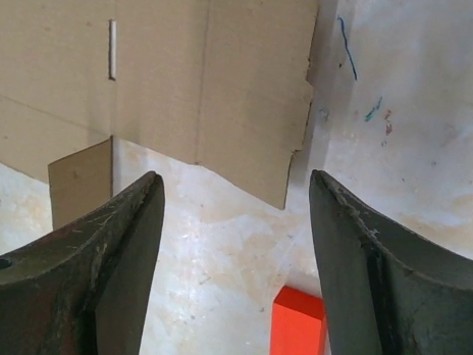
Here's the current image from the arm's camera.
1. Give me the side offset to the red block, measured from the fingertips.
right by 1.0 inches
